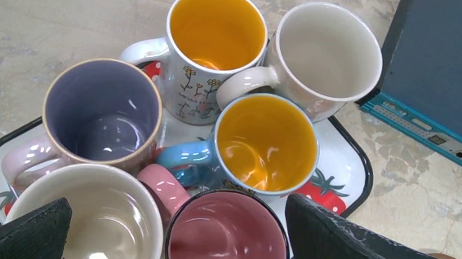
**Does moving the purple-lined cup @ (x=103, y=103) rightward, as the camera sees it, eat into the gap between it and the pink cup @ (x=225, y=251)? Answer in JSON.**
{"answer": "yes"}

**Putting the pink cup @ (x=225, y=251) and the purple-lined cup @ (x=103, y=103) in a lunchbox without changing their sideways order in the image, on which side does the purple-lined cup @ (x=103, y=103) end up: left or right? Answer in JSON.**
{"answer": "left"}

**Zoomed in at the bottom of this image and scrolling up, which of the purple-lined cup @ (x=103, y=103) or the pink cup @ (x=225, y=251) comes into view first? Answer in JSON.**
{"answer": "the pink cup"}

